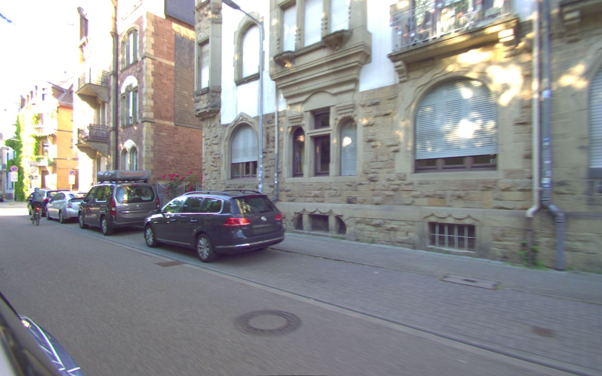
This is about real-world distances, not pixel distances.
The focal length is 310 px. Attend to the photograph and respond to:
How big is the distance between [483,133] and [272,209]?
4876 millimetres

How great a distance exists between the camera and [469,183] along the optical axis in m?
6.76

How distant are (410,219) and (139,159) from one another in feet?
52.3

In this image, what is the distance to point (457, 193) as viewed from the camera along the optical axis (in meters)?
6.90

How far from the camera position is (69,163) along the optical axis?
3839 cm

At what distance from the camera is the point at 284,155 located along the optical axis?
34.3ft

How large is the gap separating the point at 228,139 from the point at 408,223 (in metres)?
7.81

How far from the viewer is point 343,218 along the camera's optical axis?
878 cm

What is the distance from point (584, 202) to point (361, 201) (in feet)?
14.5

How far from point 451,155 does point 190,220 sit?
611cm

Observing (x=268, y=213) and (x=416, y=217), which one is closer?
(x=268, y=213)

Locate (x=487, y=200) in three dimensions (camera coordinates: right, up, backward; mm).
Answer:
(4000, -276, -6542)

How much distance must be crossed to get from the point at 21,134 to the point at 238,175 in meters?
43.6

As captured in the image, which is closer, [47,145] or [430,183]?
[430,183]

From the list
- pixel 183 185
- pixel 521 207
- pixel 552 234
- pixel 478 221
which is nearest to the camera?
pixel 552 234

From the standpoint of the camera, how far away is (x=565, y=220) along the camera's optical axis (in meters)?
5.56

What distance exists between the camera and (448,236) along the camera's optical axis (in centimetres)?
706

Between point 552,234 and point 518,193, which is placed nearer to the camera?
point 552,234

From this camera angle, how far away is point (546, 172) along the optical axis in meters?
5.90

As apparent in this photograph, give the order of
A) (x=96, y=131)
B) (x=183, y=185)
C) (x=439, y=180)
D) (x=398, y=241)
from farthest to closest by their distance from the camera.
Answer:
(x=96, y=131)
(x=183, y=185)
(x=398, y=241)
(x=439, y=180)

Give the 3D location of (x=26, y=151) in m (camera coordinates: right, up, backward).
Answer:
(-33.10, 4.23, -38.40)

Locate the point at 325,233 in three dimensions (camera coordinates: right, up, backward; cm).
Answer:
(88, -137, -945)

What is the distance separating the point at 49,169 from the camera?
37.0m
